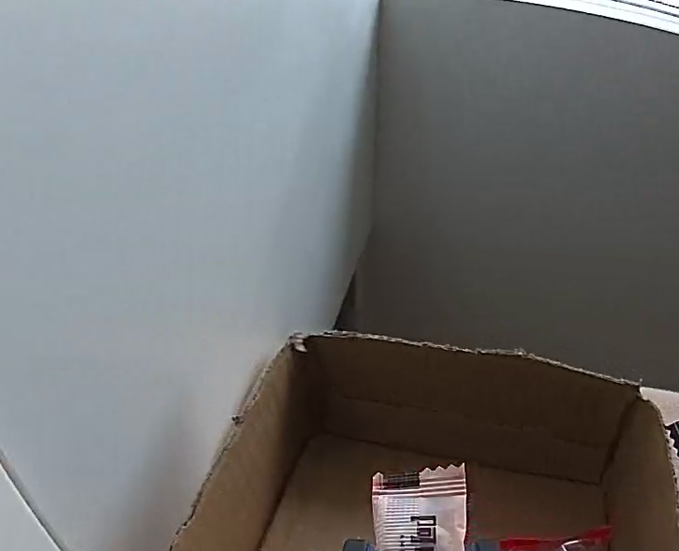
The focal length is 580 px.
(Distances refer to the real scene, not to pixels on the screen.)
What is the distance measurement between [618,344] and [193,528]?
73.8 cm

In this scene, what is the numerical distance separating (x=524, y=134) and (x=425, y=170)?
5.10 inches

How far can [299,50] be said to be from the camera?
37.6 centimetres

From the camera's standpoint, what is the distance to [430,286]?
78.5 cm

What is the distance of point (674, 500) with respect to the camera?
170 millimetres

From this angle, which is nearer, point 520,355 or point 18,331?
point 18,331

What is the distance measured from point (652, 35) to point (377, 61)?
31.7cm

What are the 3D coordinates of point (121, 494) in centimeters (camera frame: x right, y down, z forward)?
(-8.5, 7.8, 19.6)

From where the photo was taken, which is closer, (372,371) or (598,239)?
(372,371)

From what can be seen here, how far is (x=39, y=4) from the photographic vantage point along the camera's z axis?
13.2cm

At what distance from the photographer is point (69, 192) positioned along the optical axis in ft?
0.535

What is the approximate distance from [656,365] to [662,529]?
2.263 ft

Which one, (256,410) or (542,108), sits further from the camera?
(542,108)

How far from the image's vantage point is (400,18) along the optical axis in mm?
622

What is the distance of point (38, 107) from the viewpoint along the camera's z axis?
14.3cm

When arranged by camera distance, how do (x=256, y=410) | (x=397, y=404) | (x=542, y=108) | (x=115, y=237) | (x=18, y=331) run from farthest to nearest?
(x=542, y=108) → (x=397, y=404) → (x=256, y=410) → (x=115, y=237) → (x=18, y=331)

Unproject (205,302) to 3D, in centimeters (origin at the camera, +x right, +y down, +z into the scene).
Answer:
(-6.4, 1.1, 27.4)

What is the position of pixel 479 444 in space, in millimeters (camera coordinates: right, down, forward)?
(66, 79, 257)

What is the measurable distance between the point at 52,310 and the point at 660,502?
8.69 inches

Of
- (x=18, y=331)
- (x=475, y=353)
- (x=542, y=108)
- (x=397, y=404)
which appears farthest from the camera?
(x=542, y=108)

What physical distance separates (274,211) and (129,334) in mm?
178

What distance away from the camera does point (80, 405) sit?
0.566 ft

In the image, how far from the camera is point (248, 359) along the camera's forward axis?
1.108ft
